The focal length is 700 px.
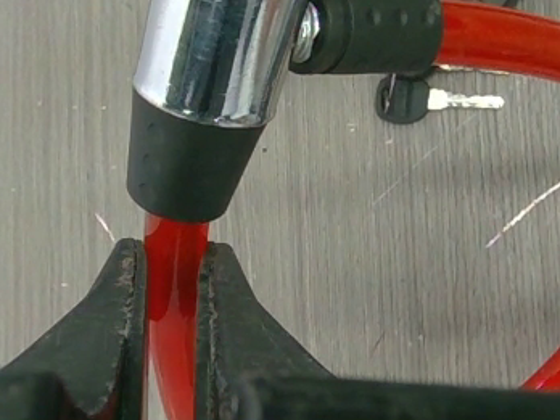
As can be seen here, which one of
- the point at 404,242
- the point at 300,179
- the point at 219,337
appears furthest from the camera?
the point at 300,179

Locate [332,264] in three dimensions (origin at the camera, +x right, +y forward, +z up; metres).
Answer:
(0.027, 0.401, -0.030)

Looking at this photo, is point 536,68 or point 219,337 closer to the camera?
point 219,337

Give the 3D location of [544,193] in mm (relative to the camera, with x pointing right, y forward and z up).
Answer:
(125, 357, 8)

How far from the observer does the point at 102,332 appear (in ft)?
0.303

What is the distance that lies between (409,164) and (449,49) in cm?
24.6

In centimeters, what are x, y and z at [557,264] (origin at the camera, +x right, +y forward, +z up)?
(13.0, 35.5, -2.5)

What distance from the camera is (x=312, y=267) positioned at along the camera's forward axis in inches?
16.00

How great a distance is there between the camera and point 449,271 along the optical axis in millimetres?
375

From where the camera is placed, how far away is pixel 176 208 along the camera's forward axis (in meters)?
0.120

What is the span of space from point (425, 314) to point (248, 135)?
285mm

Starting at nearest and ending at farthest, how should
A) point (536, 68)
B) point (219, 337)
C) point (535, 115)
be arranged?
point (219, 337)
point (536, 68)
point (535, 115)

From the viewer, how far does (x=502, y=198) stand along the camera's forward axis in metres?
0.365

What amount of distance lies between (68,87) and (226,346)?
438mm

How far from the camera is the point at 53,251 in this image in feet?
1.608

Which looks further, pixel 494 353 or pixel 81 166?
pixel 81 166

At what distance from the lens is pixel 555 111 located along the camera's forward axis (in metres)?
0.356

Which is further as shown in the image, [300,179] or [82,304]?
[300,179]

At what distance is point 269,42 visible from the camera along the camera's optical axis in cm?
10.5

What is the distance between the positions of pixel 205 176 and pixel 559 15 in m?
0.294

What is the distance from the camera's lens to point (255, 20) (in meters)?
0.102

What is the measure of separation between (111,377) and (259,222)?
0.344m
